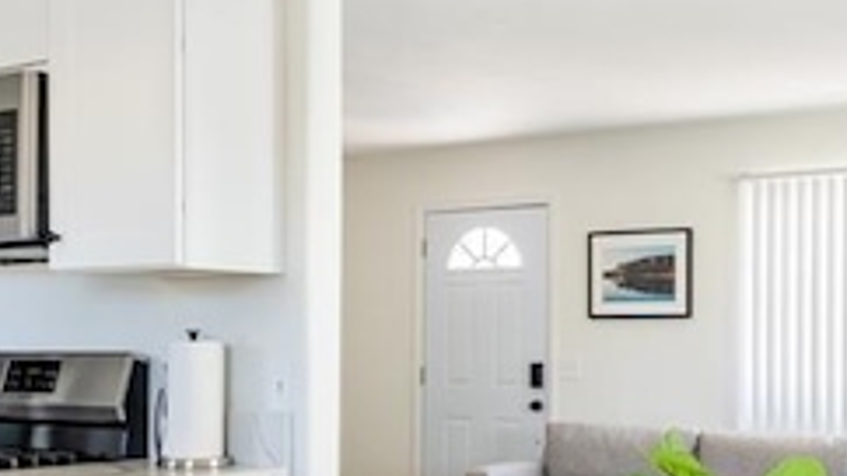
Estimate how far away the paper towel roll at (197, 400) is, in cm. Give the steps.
Opposite edges: (196, 332), (191, 468)
Actual span ≈ 34.3 cm
Apparent span = √((196 - 191)² + (468 - 332)²) = 136 px
Focal length ≈ 1320 px
Distance from the camera = focal length × actual span / apparent span = 1320 × 34.3 / 136 = 332.9 cm
